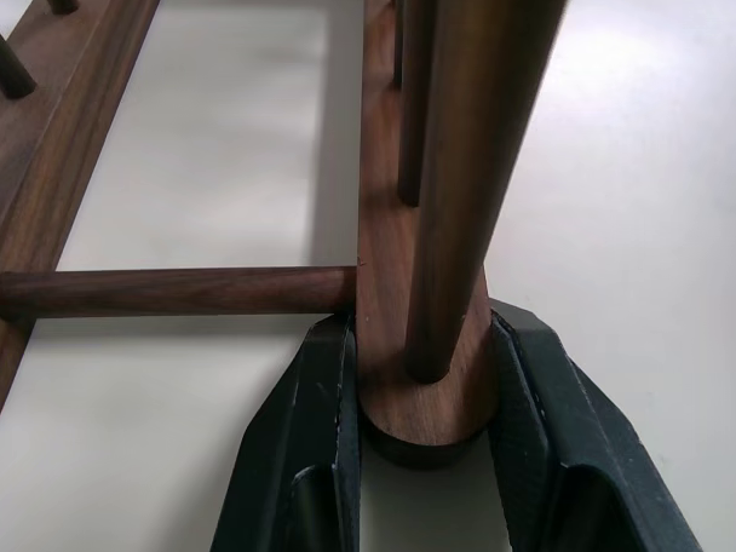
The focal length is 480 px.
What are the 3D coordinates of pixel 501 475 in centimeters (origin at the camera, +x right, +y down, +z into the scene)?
(2.1, 3.2, 7.5)

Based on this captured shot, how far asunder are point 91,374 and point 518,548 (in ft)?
0.285

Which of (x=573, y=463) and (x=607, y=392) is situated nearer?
(x=573, y=463)

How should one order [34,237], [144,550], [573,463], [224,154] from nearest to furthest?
[573,463], [144,550], [34,237], [224,154]

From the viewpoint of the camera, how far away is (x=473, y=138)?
4.7 cm

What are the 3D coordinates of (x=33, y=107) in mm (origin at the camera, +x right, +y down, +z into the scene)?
(-83, -42, 117)

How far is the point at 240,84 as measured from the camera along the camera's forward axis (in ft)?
0.495

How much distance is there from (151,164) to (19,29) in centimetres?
5.5

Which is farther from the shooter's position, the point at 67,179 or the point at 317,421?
the point at 67,179

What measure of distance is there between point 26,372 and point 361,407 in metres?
0.073

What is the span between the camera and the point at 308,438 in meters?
0.062

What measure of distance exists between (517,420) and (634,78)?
0.451 feet

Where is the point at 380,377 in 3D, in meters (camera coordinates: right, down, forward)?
(0.002, 0.017, 0.080)

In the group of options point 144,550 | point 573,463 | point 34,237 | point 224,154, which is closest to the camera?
point 573,463

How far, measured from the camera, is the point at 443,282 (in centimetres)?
6.0

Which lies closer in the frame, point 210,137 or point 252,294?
point 252,294

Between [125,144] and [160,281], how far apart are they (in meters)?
0.061

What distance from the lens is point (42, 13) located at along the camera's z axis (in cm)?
13.9

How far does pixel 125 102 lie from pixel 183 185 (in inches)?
1.80

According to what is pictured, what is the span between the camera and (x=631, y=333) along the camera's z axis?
10.3cm

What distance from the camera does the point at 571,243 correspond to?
0.382 ft

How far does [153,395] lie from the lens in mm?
95

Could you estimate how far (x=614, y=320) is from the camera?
0.345 ft
